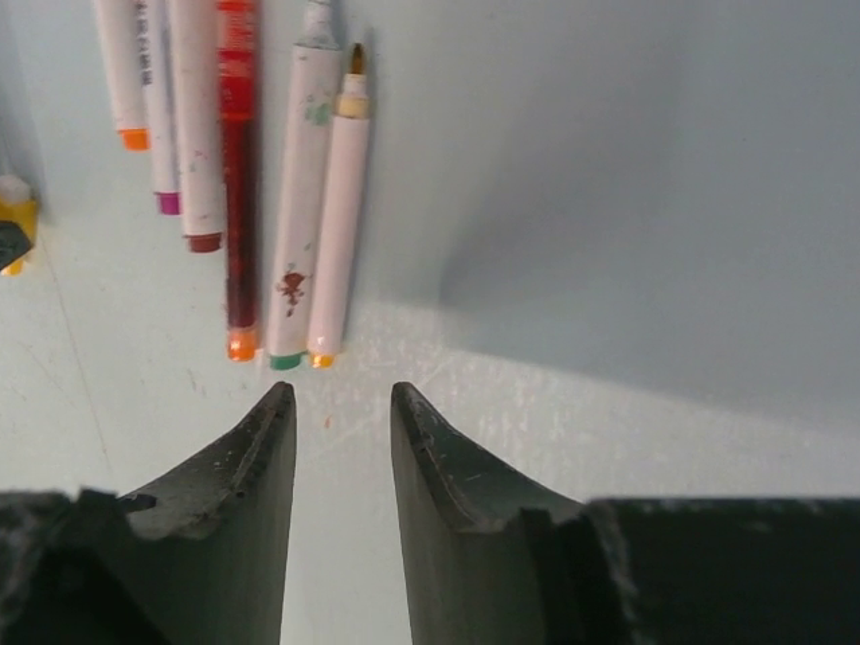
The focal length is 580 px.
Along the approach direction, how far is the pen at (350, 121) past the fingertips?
Around 4.7 cm
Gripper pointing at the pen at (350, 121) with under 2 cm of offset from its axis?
No
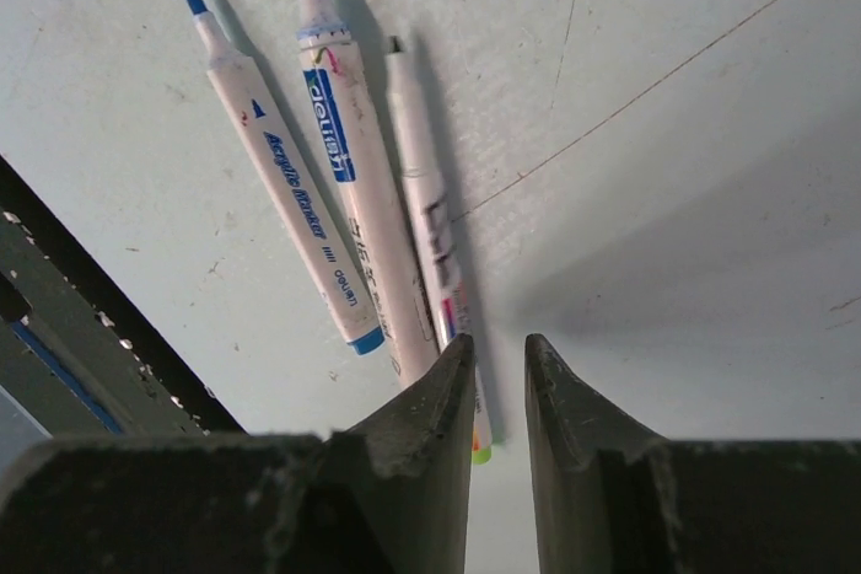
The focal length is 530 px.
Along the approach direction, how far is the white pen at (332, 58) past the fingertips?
Around 3.7 cm
